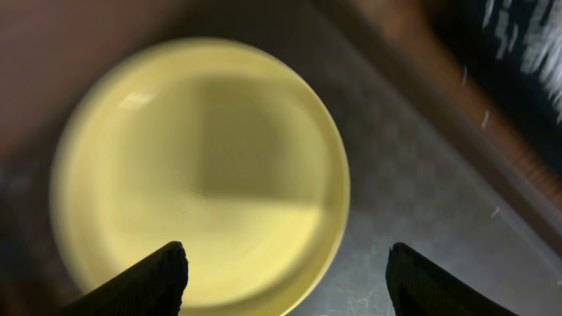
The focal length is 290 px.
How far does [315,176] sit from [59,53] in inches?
9.04

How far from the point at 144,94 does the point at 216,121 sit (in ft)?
0.20

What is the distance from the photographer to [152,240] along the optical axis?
201 mm

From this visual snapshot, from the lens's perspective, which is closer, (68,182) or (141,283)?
(141,283)

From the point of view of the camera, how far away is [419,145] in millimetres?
191

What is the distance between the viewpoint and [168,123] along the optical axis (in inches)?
8.26

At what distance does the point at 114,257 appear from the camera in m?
0.20

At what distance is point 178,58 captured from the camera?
0.699ft

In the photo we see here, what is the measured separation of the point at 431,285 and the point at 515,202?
0.16 metres

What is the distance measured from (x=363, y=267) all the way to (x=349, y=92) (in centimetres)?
11.8

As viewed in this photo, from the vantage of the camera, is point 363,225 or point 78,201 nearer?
point 363,225

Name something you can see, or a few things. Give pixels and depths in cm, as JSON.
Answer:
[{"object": "yellow plate", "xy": [198, 175], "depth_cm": 20.3}]

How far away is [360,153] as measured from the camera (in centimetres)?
19.4

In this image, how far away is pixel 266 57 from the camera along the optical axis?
0.21 meters

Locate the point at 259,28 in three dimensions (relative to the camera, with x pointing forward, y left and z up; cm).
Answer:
(21.2, 1.8, 9.7)

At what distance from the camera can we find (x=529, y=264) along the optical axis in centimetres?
17.6

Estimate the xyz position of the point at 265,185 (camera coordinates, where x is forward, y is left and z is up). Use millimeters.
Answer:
(198, 12, -19)

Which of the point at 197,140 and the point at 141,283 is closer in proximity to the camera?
the point at 141,283
